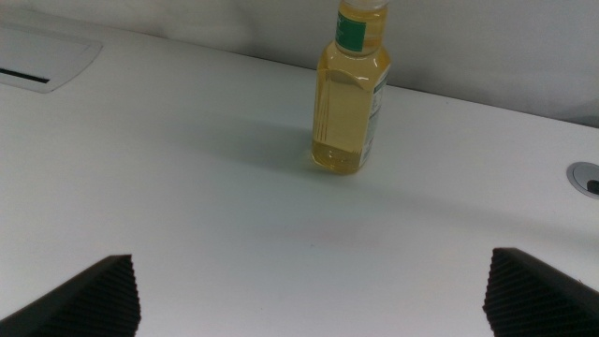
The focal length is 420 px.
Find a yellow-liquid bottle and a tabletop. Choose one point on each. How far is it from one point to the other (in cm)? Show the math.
Yellow-liquid bottle: at (351, 98), depth ≈ 38.5 cm
Tabletop: at (234, 233), depth ≈ 40.6 cm
Difference in the image plane ≈ 16.7 cm
Depth difference = 40.6 - 38.5 = 2.1 cm
Total distance = √(difference in the image plane² + depth difference²) = √(16.7² + 2.1²) = 16.8 cm
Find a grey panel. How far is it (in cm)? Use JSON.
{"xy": [37, 56], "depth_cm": 58.2}
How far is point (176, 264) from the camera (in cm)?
37.9
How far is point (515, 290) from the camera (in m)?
0.105
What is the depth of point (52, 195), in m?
0.419
